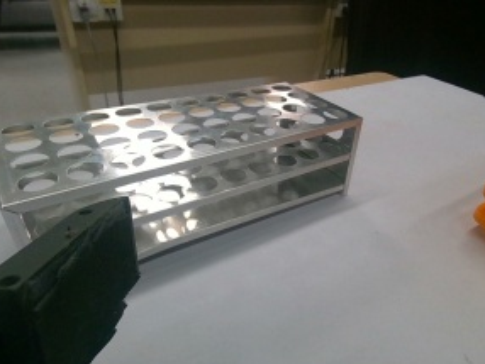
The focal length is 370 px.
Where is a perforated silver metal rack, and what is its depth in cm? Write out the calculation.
Location: (214, 159)
Opposite edges: (0, 201), (354, 149)
Size in the image = sqrt((354 - 0)**2 + (201 - 149)**2) = 358 px
True size ~ 24.1 cm
Distance = focal length * true size / size in the image = 370 * 24.1 / 358 = 24.9 cm
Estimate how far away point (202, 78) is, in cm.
170.4
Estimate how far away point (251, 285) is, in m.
0.239
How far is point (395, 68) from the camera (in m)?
1.524
